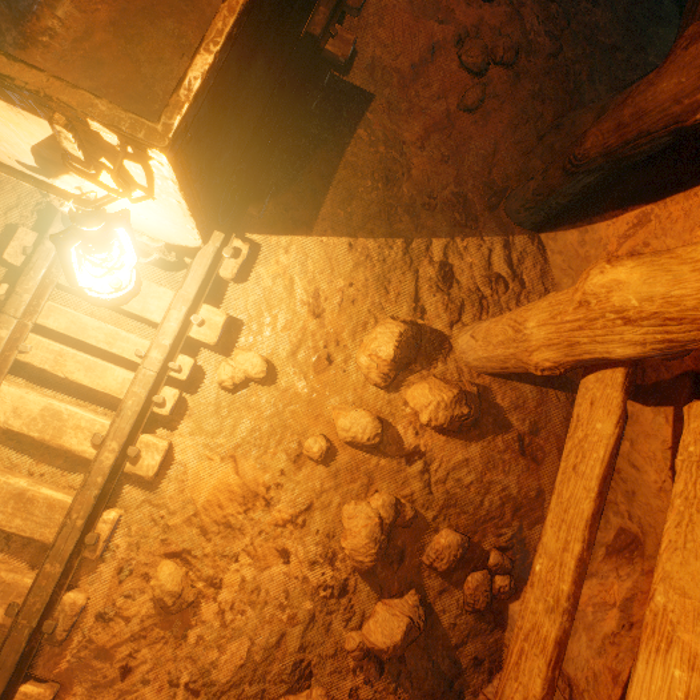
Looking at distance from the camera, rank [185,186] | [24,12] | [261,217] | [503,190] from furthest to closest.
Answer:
1. [503,190]
2. [261,217]
3. [24,12]
4. [185,186]

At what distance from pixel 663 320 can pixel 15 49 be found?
100 inches

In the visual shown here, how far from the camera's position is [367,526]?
242cm

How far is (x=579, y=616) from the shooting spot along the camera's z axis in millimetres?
2362

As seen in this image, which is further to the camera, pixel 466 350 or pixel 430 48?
pixel 430 48

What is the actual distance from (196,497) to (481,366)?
5.94 feet

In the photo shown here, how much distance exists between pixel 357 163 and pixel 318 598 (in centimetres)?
262

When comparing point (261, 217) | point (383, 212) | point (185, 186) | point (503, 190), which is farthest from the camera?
point (503, 190)

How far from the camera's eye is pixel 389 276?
2777mm

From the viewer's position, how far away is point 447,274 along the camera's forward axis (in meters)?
2.87

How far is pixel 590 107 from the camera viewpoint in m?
2.89

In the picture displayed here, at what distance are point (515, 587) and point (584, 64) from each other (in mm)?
3781

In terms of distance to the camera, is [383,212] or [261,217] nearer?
[261,217]

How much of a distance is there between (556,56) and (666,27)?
1102 millimetres

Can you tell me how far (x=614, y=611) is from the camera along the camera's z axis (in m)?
2.22

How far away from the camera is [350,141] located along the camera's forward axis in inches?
106

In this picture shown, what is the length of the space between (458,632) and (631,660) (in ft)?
3.17

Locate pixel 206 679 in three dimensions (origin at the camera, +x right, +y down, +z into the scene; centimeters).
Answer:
(-73, 166, 220)

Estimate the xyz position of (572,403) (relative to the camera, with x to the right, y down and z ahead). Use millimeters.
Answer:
(1424, 339, 2731)

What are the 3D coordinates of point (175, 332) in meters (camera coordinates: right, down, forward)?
(-0.93, -0.10, 2.27)

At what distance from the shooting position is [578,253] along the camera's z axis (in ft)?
9.23

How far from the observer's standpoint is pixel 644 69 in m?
3.33

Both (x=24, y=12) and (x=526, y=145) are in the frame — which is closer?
(x=24, y=12)
